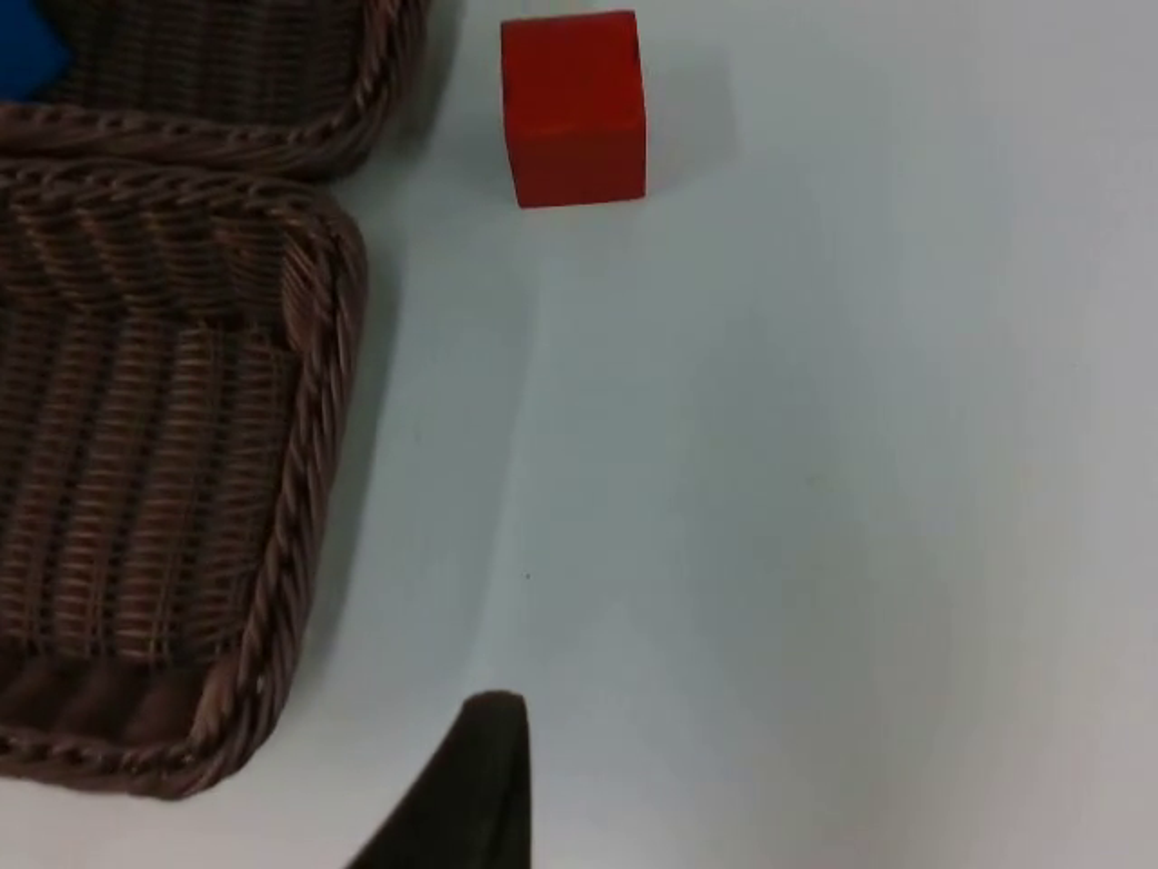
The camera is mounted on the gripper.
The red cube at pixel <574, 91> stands 0.050 m high.
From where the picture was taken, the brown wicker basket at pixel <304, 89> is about 0.436 m away.
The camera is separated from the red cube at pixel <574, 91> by 0.388 m.
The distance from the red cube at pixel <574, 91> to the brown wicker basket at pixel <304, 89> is 0.118 m.
